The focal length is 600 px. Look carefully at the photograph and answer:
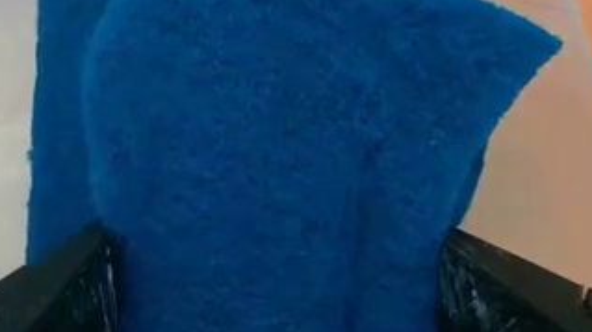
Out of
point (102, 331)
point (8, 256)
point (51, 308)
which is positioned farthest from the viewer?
point (8, 256)

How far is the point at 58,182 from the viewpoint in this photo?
0.330 feet

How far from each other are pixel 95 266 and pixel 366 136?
0.04 m

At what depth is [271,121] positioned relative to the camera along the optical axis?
9.2 cm

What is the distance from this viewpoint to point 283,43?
0.09 metres

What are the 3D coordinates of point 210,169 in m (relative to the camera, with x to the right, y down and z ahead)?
(-0.013, 0.001, 0.093)

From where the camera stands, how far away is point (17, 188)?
0.15 m

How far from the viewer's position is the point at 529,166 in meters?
0.15

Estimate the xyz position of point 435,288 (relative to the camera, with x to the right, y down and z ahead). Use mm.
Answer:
(21, 19, 99)

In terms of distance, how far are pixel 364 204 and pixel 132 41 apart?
4.4 cm

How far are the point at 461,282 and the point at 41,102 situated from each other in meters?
0.07

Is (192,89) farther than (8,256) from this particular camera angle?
No

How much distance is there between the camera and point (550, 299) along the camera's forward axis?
0.258 feet

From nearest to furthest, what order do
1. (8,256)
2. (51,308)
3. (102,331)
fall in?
1. (51,308)
2. (102,331)
3. (8,256)

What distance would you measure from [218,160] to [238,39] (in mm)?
19

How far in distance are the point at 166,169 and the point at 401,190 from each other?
3.6 centimetres

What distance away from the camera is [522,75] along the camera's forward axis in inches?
3.74

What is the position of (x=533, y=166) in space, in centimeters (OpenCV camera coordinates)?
(5.6, 0.0, 15.4)

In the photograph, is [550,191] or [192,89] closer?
[192,89]

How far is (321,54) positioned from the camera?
0.09 meters

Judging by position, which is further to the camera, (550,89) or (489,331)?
(550,89)

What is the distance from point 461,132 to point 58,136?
0.216ft

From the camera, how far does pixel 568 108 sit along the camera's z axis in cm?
15.5
